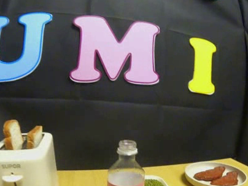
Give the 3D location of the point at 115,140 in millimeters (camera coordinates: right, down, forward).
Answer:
(-31, 205, 735)

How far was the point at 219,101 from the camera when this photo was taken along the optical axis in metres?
0.94

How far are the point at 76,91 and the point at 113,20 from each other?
362 millimetres

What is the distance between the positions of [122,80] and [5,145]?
504mm

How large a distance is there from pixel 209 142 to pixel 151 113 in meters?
0.38

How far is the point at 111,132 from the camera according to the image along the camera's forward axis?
2.402 ft

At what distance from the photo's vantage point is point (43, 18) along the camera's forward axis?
26.55 inches

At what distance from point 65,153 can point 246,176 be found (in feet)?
2.02

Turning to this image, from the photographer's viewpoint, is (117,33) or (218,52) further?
(218,52)

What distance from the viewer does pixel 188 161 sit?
854mm

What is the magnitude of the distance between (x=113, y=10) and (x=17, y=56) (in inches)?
16.67

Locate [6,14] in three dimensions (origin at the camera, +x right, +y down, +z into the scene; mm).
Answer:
(-434, -372, 625)

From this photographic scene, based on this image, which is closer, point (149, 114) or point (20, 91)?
point (20, 91)

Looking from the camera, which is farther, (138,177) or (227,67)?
(227,67)

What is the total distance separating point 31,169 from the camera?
293 millimetres

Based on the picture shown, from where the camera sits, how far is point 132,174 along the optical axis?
26.6 centimetres

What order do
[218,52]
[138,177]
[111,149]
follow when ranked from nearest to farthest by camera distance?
[138,177], [111,149], [218,52]

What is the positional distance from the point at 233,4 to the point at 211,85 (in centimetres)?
73.8

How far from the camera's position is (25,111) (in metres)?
0.63

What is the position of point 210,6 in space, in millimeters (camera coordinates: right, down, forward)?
(478, -594, 979)

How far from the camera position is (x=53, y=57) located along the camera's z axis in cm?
67.9

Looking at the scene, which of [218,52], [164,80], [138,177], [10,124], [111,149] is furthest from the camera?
[218,52]

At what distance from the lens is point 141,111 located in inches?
30.70
